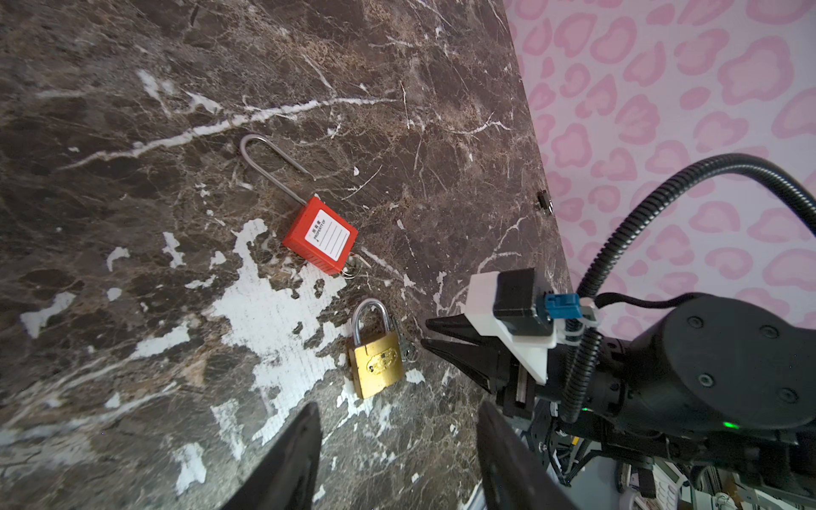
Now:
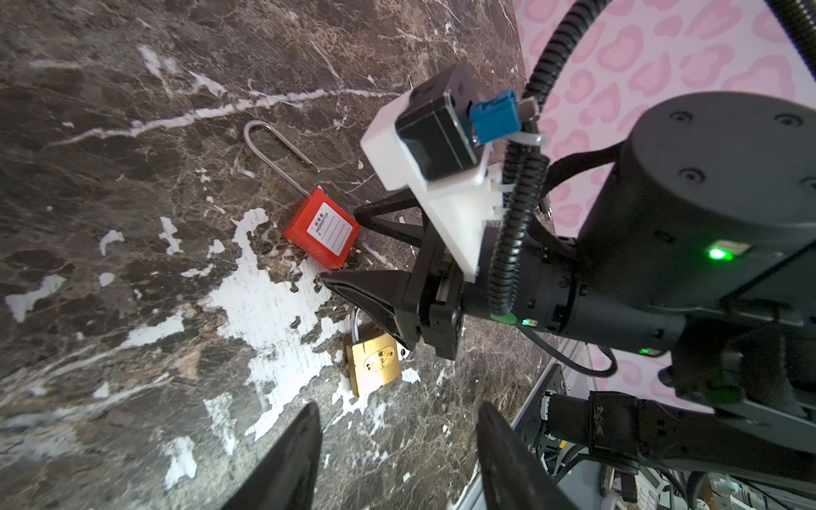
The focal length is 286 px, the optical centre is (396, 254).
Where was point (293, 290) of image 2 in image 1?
[294, 296]
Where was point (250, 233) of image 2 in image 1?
[250, 244]
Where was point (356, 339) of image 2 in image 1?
[358, 342]
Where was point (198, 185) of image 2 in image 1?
[198, 200]
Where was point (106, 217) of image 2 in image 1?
[112, 235]
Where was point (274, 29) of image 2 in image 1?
[266, 45]
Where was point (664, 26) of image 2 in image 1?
[656, 15]
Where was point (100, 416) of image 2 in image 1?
[113, 425]
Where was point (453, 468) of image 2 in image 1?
[463, 468]
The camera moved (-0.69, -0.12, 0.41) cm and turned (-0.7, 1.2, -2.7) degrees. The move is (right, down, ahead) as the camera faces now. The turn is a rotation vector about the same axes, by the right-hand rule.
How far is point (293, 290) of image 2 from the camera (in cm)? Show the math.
In image 1: (294, 296)
Lens distortion: small
Without the rotation = (294, 296) rotated by (0.7, -1.2, 2.7) degrees = (286, 288)
Shift in x = 286 - 293 = -7 px, too small to triangulate
Estimated depth ≈ 21.2 cm
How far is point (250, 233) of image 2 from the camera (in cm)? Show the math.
In image 1: (250, 244)
Lens distortion: small
Without the rotation = (250, 244) rotated by (0.7, -1.2, 2.7) degrees = (243, 233)
Shift in x = 243 - 250 = -7 px, too small to triangulate
Estimated depth ≈ 19.5 cm
